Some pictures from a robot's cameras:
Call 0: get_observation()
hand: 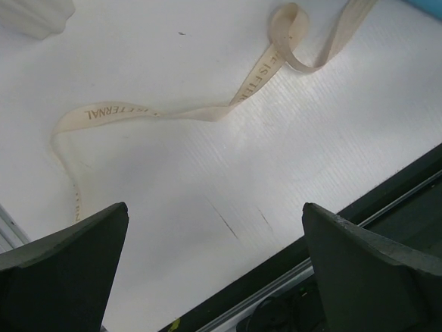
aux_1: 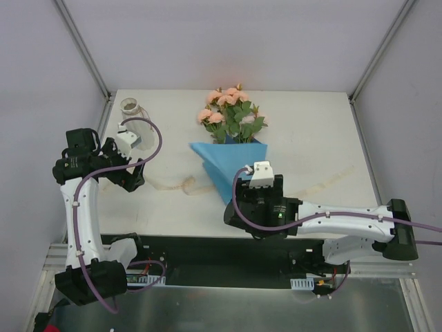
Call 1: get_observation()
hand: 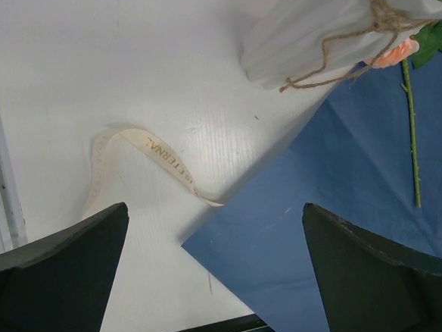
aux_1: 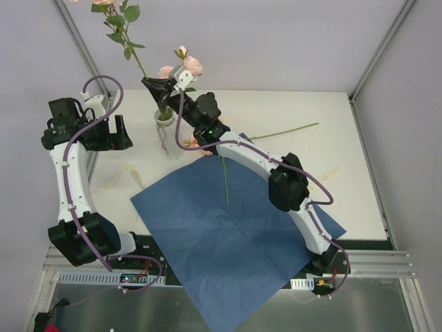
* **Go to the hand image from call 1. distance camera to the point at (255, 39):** 12 in
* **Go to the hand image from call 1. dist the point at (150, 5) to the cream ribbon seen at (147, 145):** 6 in
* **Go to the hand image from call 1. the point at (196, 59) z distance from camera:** 14 in
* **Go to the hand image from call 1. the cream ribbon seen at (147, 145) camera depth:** 14 in
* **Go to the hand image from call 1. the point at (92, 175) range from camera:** 14 in
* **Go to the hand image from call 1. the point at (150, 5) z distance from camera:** 13 in
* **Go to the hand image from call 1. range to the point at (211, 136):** 15 in
